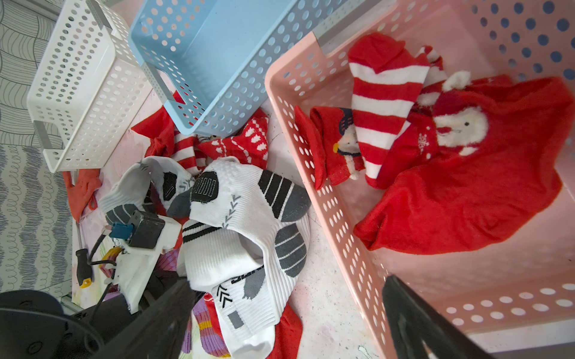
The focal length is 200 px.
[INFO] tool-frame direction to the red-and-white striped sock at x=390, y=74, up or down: Up.
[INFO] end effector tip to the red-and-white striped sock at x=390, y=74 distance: 7.5 inches.
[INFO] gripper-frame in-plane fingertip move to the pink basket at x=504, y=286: Right: 8.3 inches and down: 3.5 inches.
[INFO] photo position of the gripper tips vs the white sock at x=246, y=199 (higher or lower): Lower.
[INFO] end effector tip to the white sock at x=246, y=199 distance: 6.2 inches.
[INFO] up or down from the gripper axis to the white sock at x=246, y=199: Down.
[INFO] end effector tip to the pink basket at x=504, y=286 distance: 9.4 inches.
